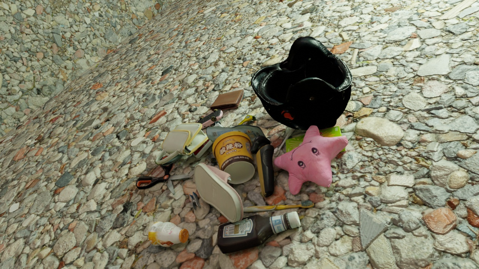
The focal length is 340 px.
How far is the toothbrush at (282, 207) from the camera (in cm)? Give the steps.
Edges: (243, 209), (313, 203)
Real size parallel to the image plane ≈ 17.4 cm
Apparent size = √((313 − 243)² + (209 − 203)²) = 70 px
Depth = focal length × real size / apparent size = 340 × 17.4 / 70 = 84.5 cm
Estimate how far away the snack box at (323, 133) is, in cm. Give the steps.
Edges: (285, 148), (341, 135)
Real size parallel to the image plane ≈ 15.9 cm
Apparent size = √((341 − 285)² + (148 − 135)²) = 57 px
Depth = focal length × real size / apparent size = 340 × 15.9 / 57 = 94.8 cm
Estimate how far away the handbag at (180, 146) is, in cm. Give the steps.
Edges: (160, 152), (212, 143)
Real size parallel to the image plane ≈ 17.5 cm
Apparent size = √((212 − 160)² + (152 − 143)²) = 53 px
Depth = focal length × real size / apparent size = 340 × 17.5 / 53 = 112.3 cm
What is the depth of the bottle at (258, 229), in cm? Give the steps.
Edges: (216, 242), (299, 217)
Real size parallel to the image plane ≈ 20.1 cm
Apparent size = √((299 − 216)² + (242 − 217)²) = 87 px
Depth = focal length × real size / apparent size = 340 × 20.1 / 87 = 78.6 cm
